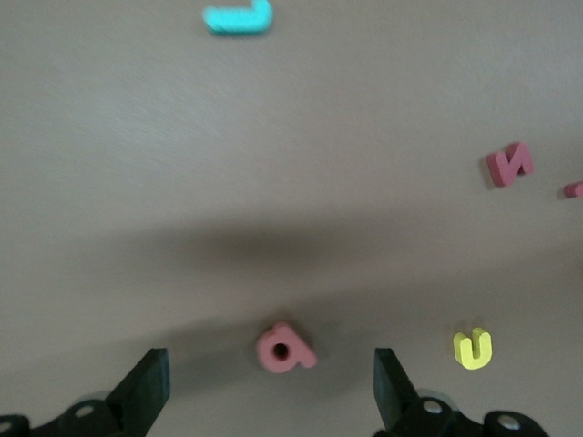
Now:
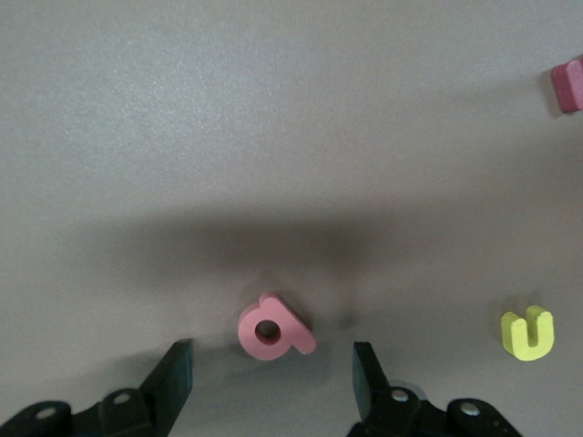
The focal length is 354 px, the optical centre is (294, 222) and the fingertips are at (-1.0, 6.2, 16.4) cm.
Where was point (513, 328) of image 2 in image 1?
[461, 344]
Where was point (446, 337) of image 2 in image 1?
[413, 352]
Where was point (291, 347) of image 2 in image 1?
[298, 362]
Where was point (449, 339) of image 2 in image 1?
[415, 353]
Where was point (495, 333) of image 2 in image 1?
[449, 349]
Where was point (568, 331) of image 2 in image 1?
[502, 347]
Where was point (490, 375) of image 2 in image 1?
[446, 381]
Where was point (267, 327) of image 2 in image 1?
[280, 348]
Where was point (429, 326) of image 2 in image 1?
[400, 344]
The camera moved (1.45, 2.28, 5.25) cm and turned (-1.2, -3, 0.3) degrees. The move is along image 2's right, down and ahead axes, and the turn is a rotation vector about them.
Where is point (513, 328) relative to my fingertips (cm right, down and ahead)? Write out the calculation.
Match in image 1: (461, 344)
Lens distortion: small
Without the rotation = (461, 344) rotated by (1.2, 3, -0.3) degrees = (484, 338)
Parallax in x = 484 - 513 = -29 px
Pixels from centre = 484 - 294 = 190 px
Depth = (focal length · move right - pixels from centre · move ahead) / parallax = (354 · 1.45 - 190 · 5.25) / (-29) = (513.3 - 997.5) / (-29) = -484.2 / (-29) = 16.7 cm
Right of the camera ≈ 10.5 cm
Down from the camera ≈ 5.0 cm
Offset = (right, down, depth) - fingertips = (10.5, 5.0, 16.7) - (-1.0, 6.2, 16.4) = (11.5, -1.2, 0.3) cm
Is that point where the fingertips would close? no
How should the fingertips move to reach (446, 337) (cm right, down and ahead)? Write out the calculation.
Match in image 1: (413, 352)
Lens distortion: small, but there's too little parallax to triangulate reliably
Depth ≈ 17.0 cm
Right of the camera = (x - centre x) · depth / focal length = (446 - 294) · 17.0 / 354 = 7.3 cm
Down from the camera = (y - centre y) · depth / focal length = (337 - 222) · 17.0 / 354 = 5.5 cm
Offset = (right, down, depth) - fingertips = (7.3, 5.5, 17.0) - (-1.0, 6.2, 16.4) = (8.3, -0.7, 0.6) cm
Is that point where the fingertips would close? no
